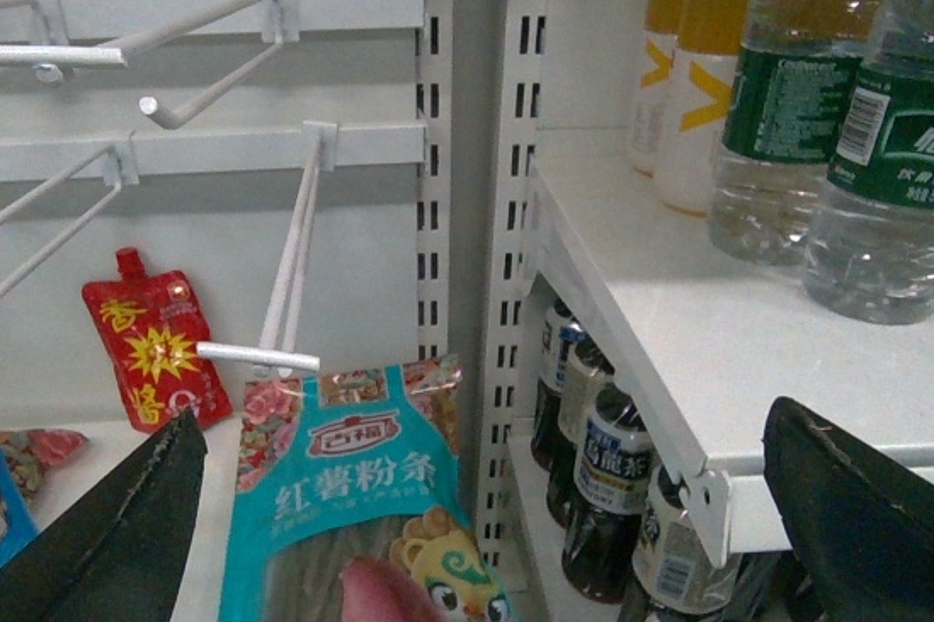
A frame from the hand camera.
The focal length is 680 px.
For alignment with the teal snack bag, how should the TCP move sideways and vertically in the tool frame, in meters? 0.040 left, 0.305 down
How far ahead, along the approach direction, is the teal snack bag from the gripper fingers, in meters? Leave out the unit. 0.224
